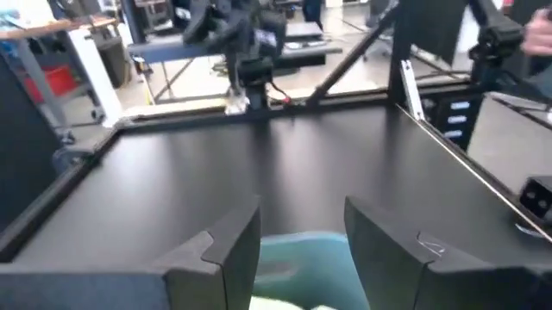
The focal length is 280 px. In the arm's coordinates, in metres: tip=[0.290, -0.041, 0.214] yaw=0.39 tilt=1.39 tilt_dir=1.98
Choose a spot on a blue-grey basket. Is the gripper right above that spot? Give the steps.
Blue-grey basket: pixel (302, 253)
Spot straight below the gripper: below the image
Error right in the image ≈ 0.000 m
Error up in the image ≈ 0.069 m
Image right, in the arm's axes = (cos(yaw), sin(yaw)) = (cos(0.39), sin(0.39)) = (0.925, 0.380)
Image up, in the arm's axes = (-sin(yaw), cos(yaw)) = (-0.380, 0.925)
Move = error right × image right + error up × image up = 0.000 × (0.925, 0.380) + 0.069 × (-0.380, 0.925) = (-0.026, 0.064) m
Target = tip + move = (0.290, -0.041) + (-0.026, 0.064) = (0.264, 0.023) m
Length of the move = √((-0.026)² + 0.064²) = 0.069 m
Lined up (within 0.02 m)? 0.069 ≥ 0.02, so no
